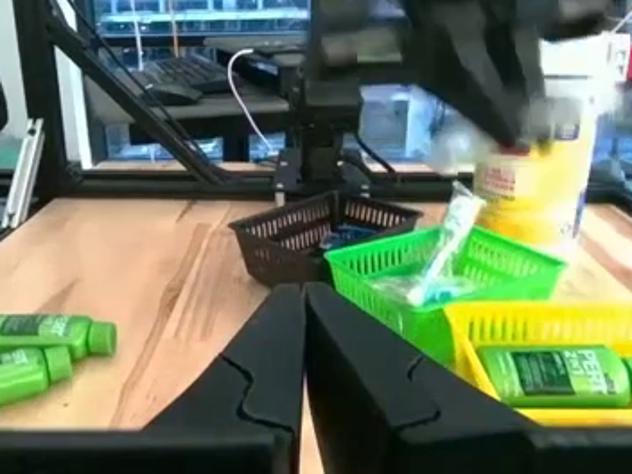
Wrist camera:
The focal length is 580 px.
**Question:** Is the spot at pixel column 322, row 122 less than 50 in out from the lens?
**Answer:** yes

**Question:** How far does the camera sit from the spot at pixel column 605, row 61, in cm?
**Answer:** 56.0 cm

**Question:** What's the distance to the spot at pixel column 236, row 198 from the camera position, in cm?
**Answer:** 79.3 cm

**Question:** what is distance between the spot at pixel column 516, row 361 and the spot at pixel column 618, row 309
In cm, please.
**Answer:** 9.4 cm

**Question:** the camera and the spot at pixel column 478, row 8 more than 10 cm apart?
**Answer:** yes

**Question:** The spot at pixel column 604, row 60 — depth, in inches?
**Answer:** 22.0 in

